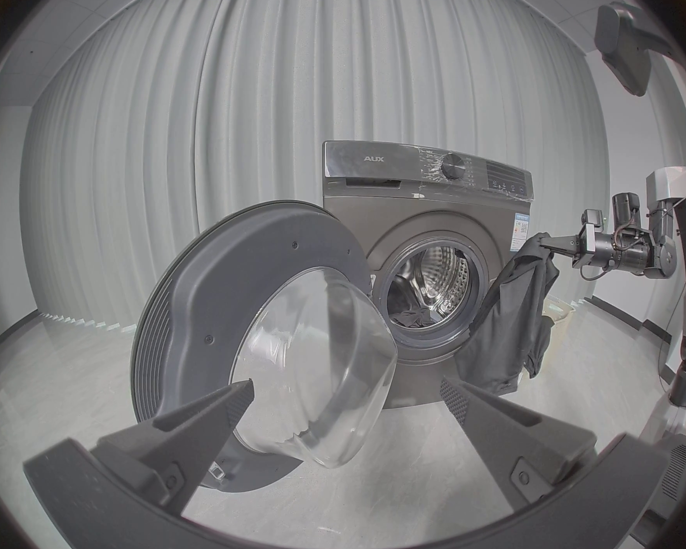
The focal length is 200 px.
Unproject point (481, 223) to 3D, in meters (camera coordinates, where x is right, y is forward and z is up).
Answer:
(0.359, 0.455, 0.133)

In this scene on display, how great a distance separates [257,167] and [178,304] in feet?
3.043

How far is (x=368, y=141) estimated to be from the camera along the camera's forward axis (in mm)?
395

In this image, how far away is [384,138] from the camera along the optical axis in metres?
0.858

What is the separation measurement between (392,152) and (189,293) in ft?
1.476

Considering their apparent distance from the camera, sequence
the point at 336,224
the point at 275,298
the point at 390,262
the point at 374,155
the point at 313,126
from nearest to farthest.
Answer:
the point at 275,298, the point at 336,224, the point at 374,155, the point at 390,262, the point at 313,126

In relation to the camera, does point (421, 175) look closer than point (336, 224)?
No

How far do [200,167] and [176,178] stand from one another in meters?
0.152

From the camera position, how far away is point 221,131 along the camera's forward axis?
74.9 centimetres

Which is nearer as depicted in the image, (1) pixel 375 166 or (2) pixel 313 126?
(1) pixel 375 166

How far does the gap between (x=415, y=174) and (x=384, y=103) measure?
0.729 m

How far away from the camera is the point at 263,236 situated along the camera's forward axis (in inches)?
7.16

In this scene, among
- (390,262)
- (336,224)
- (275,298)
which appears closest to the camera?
(275,298)

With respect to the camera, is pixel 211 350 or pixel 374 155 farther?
pixel 374 155

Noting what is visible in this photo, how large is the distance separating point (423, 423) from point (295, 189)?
1111 mm

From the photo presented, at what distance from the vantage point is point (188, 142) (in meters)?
0.720

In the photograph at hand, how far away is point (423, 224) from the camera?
45.9cm

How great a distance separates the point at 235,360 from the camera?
169 mm

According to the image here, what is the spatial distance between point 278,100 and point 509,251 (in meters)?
1.094

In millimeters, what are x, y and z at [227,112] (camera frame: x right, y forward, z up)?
(-543, 716, 769)

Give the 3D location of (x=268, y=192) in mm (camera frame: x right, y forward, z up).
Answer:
(-351, 887, 387)

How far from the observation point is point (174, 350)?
125mm

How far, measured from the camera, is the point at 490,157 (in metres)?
0.905
